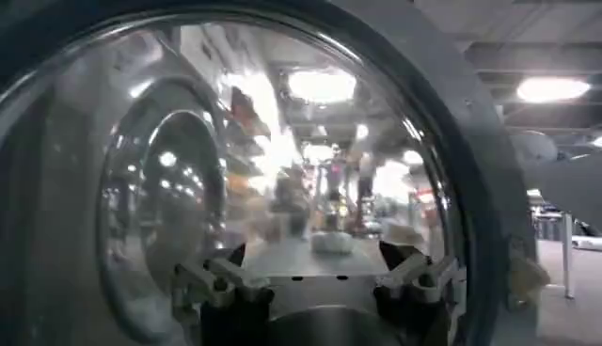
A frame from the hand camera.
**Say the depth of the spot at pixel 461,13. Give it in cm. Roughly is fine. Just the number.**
409

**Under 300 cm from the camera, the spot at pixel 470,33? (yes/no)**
No.

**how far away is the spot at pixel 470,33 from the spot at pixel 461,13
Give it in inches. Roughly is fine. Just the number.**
22

